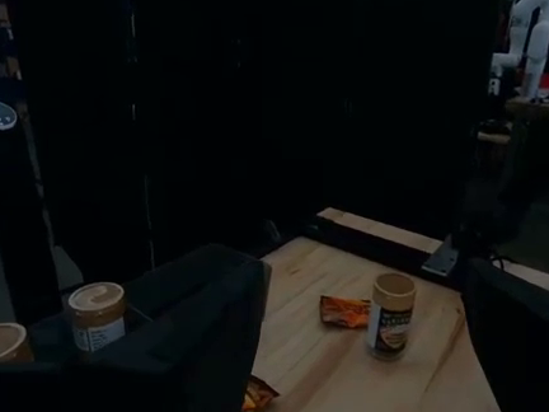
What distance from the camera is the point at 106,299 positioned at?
506 mm

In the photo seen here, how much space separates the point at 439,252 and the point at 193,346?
0.831 meters

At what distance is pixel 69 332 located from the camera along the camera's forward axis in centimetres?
55.9

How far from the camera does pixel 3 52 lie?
4022mm

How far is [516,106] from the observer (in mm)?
2126

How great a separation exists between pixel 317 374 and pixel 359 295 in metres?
0.200

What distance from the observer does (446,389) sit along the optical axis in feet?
1.676

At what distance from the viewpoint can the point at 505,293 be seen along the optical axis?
7.9cm

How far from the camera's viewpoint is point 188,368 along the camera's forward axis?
0.207 ft

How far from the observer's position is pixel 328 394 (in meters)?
0.510

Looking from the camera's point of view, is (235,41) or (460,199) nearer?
(460,199)

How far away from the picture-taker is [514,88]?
2.196 m

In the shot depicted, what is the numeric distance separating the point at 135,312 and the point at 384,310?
0.319 metres

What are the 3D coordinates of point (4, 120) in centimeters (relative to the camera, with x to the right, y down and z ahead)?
(-77.2, -24.7, 128.5)

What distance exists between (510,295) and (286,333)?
56.8 cm

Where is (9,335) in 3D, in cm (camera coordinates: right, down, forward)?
(-26.4, 13.0, 44.6)

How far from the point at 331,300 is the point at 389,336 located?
0.147 metres

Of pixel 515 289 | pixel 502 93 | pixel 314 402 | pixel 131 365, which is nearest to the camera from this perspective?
pixel 131 365

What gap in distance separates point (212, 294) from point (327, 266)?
732 mm

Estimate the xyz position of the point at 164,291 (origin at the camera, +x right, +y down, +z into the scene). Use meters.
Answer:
(-0.161, 0.128, 0.636)

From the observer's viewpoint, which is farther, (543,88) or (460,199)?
(543,88)

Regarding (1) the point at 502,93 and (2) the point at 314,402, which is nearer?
(2) the point at 314,402

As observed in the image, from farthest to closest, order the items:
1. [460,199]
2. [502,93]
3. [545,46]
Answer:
[502,93], [545,46], [460,199]
